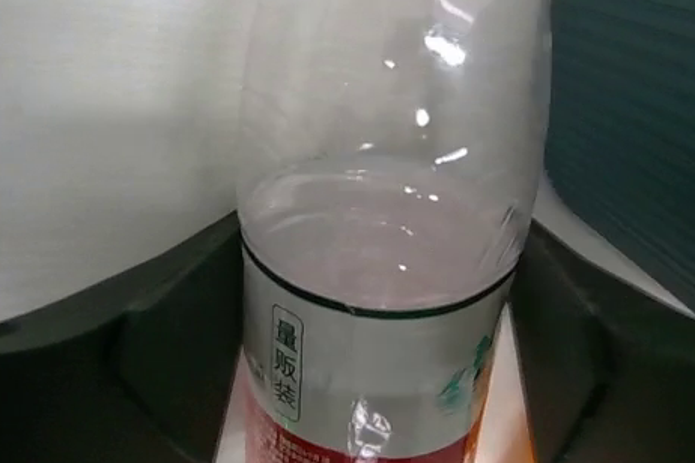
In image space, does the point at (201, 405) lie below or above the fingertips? Below.
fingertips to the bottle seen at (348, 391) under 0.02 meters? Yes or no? No.
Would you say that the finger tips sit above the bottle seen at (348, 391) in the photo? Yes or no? Yes.
